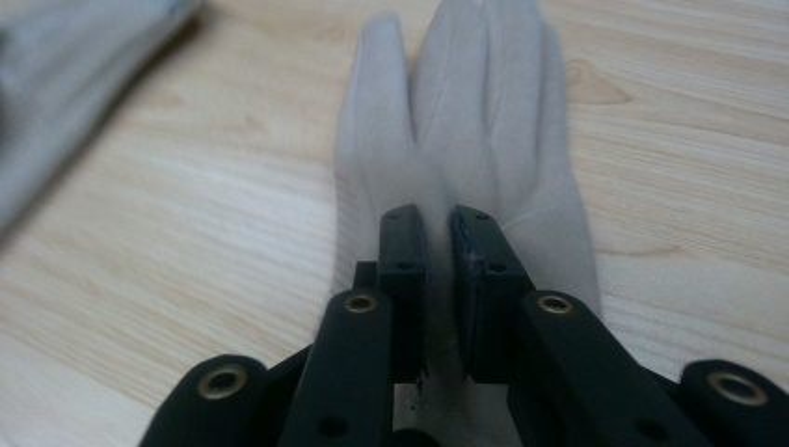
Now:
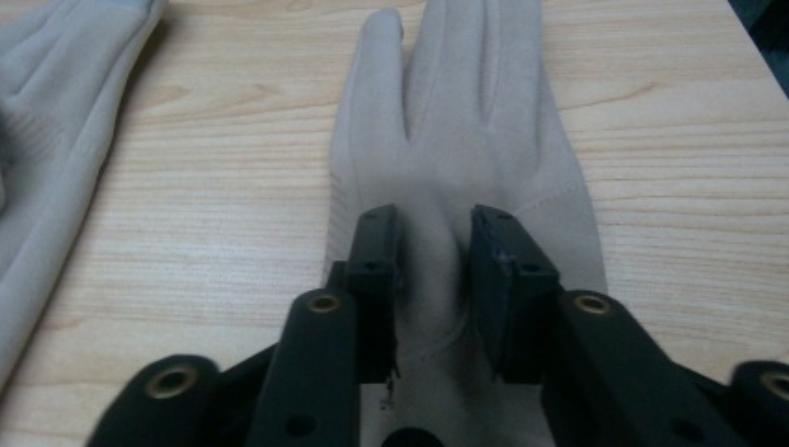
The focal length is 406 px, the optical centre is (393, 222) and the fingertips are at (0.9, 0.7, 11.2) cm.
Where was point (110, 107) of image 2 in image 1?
[97, 102]
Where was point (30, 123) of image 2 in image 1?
[20, 105]
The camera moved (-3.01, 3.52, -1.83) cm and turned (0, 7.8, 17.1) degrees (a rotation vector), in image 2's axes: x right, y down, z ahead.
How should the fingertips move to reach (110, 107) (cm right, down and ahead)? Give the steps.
Same point in image 1: (97, 102)
Lens distortion: small
Without the rotation = (97, 102) rotated by (0, -7.8, -17.1) degrees = (-24, 200)
Disparity in x = -24 − 110 = -134 px
Pixels from centre = -24 − 393 = -417 px
Depth = (focal length × move right − pixels from centre × move ahead) ÷ disparity = (406 × (-3.01) − (-417) × (-1.83)) ÷ (-134) = (-1222.06 − 763.11) ÷ (-134) = -1985.17 ÷ (-134) = 14.8 cm
Right of the camera = (x − centre x) × depth ÷ focal length = (110 − 393) × 14.8 ÷ 406 = -10.3 cm
Down from the camera = (y − centre y) × depth ÷ focal length = (107 − 222) × 14.8 ÷ 406 = -4.2 cm
Offset = (right, down, depth) − fingertips = (-10.3, -4.2, 14.8) − (0.9, 0.7, 11.2) = (-11.2, -4.9, 3.6) cm
Between the fingers? no
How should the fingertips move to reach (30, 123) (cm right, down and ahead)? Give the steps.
Same point in image 1: (20, 105)
Lens distortion: small
Without the rotation = (20, 105) rotated by (0, -7.8, -17.1) degrees = (-119, 229)
Disparity in x = -119 − 30 = -149 px
Pixels from centre = -119 − 393 = -512 px
Depth = (focal length × move right − pixels from centre × move ahead) ÷ disparity = (406 × (-3.01) − (-512) × (-1.83)) ÷ (-149) = (-1222.06 − 936.96) ÷ (-149) = -2159.02 ÷ (-149) = 14.5 cm
Right of the camera ≈ -13.1 cm
Down from the camera ≈ -3.6 cm
Offset = (right, down, depth) − fingertips = (-13.1, -3.6, 14.5) − (0.9, 0.7, 11.2) = (-14.0, -4.3, 3.3) cm
Between the fingers? no
